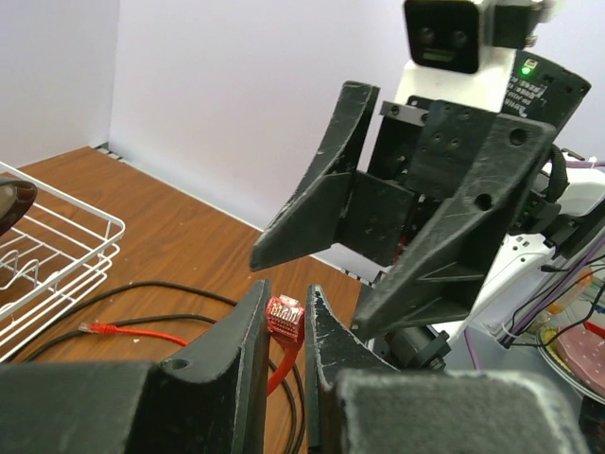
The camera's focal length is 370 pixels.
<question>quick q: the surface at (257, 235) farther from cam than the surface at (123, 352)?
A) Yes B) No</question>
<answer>A) Yes</answer>
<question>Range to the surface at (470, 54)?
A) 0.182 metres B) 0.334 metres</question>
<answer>A) 0.182 metres</answer>
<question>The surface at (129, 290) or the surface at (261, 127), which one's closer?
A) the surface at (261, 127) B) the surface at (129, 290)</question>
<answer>B) the surface at (129, 290)</answer>
